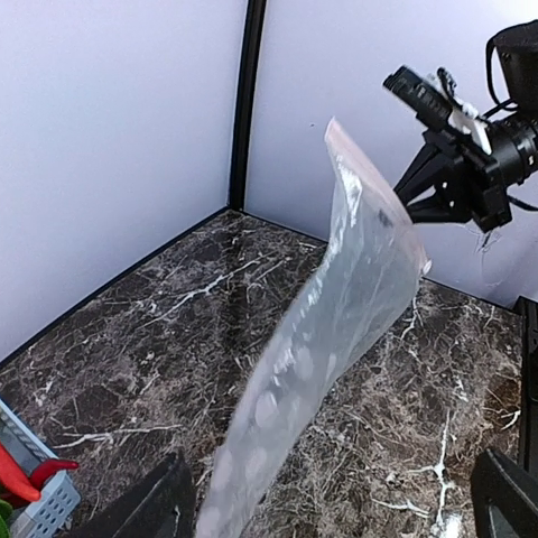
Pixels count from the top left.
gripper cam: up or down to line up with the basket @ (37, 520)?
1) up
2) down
2
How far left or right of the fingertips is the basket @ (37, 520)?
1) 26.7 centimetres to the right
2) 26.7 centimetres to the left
2
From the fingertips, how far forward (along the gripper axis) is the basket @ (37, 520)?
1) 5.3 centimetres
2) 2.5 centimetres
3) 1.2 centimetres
1
